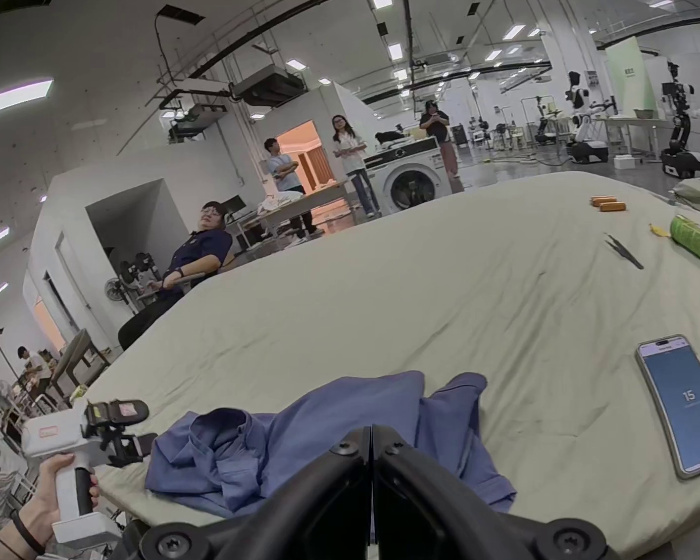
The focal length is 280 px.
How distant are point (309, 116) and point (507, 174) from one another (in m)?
4.99

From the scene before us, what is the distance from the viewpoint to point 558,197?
2.169ft

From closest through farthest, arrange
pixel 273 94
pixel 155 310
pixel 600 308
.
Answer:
pixel 600 308 → pixel 155 310 → pixel 273 94

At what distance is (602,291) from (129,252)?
819.2 centimetres

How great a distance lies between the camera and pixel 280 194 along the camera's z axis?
8.206 ft

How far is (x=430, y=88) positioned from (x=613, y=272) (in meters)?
8.83

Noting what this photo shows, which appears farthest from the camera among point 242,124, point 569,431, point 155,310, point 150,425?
point 242,124

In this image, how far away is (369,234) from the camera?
0.98m

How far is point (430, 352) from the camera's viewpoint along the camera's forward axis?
341 mm

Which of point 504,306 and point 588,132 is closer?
point 504,306

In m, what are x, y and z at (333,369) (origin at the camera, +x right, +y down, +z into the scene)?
(-0.024, 0.128, 0.390)

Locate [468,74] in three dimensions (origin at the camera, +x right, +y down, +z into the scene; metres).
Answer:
(3.229, -6.084, 6.315)

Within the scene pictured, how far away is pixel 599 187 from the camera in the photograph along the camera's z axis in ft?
2.07

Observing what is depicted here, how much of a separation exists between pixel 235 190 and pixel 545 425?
7.72 metres

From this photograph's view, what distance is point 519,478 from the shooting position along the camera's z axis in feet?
0.51

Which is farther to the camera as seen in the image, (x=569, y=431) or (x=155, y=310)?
(x=155, y=310)

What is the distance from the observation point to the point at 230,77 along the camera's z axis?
5556mm

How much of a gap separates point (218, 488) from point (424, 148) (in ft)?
7.29

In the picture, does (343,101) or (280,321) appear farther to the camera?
(343,101)

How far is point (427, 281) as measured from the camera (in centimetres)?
50.9

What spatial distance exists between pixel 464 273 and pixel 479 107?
342.82 inches

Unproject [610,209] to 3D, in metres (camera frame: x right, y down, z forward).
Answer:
(0.624, -0.194, 0.473)

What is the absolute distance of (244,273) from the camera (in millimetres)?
1229
